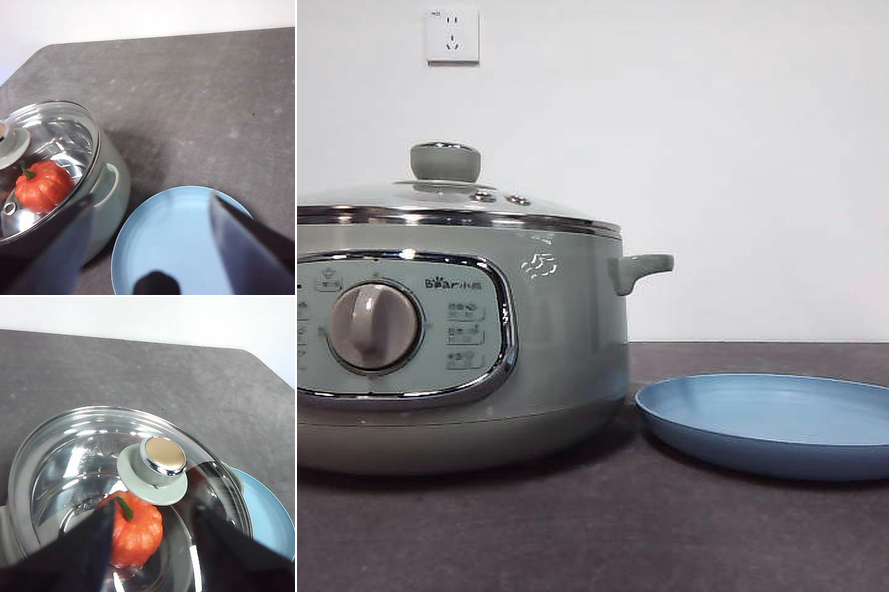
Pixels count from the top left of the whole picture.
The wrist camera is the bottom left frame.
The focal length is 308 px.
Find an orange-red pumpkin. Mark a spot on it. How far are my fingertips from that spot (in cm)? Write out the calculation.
Where the fingertips would meet: pixel (153, 508), depth ≈ 13.3 cm
Orange-red pumpkin: pixel (135, 531), depth ≈ 31.3 cm
Ahead = object depth - fingertip depth = 31.3 - 13.3 = 18.0 cm
Right of the fingertips ≈ -1.9 cm
Down from the fingertips ≈ 5.9 cm
Straight-line distance = √(ahead² + right² + down²) = √(18.0² + (-1.9)² + 5.9²) = 19.0 cm
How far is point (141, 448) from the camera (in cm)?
26.5
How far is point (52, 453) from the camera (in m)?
0.324
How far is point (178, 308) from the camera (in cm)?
86.1
